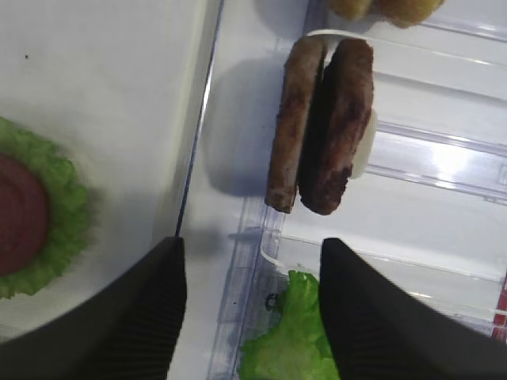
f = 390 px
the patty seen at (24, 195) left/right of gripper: Left
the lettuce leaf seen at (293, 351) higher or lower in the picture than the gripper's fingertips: Lower
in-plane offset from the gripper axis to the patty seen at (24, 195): 0.139 m to the left and 0.029 m down
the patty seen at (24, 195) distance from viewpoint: 0.236 m
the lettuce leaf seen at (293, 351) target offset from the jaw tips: 0.021 m to the right, 0.096 m down and 0.056 m forward
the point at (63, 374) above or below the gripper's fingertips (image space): Below
